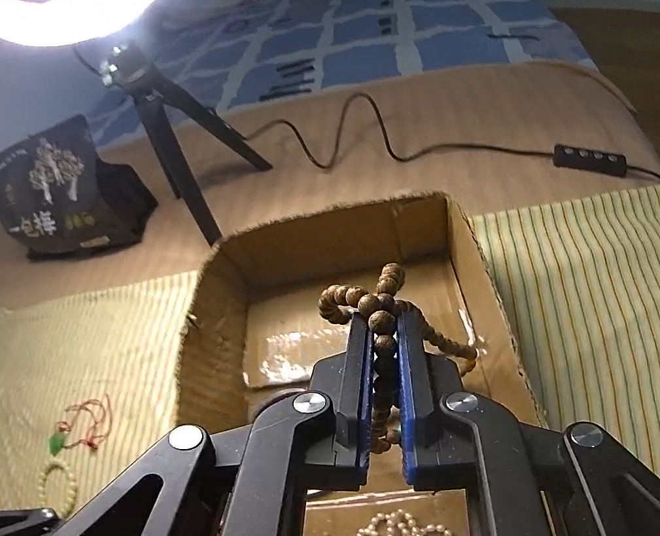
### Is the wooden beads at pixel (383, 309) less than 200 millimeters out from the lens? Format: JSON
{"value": true}

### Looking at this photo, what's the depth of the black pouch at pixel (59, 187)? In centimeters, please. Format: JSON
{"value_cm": 37.1}

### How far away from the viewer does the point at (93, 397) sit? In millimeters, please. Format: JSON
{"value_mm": 305}

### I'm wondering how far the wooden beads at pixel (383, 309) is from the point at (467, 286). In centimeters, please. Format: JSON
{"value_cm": 13.8}

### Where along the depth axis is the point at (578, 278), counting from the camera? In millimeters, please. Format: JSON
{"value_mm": 241}

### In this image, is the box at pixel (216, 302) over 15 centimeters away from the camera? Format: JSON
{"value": true}

